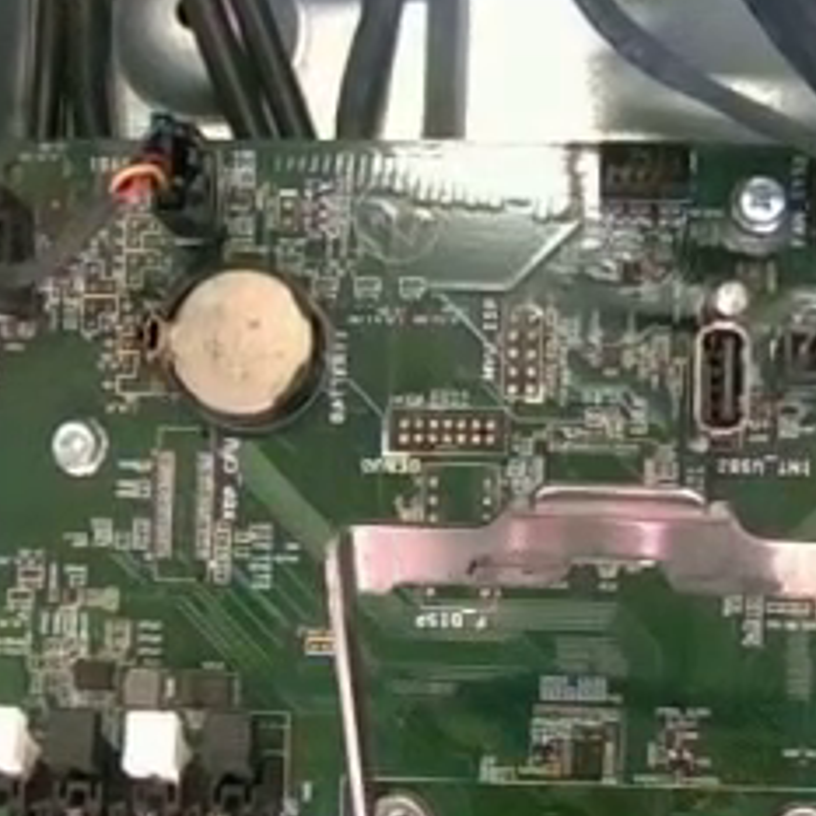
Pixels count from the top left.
1. To find the round silver coin battery at <236, 344> in a copy of this photo flipped top-to-bottom, should you look on the left or right?
Left
2. Which half of the photo would you search to find the part of the thin silvery metal cpu cover at <618, 555>, left or right?
Right
3. Of the two upright gridlines in a rule-of-thirds overlay, which one, left or right, is closer to the round silver coin battery at <236, 344>?
Left
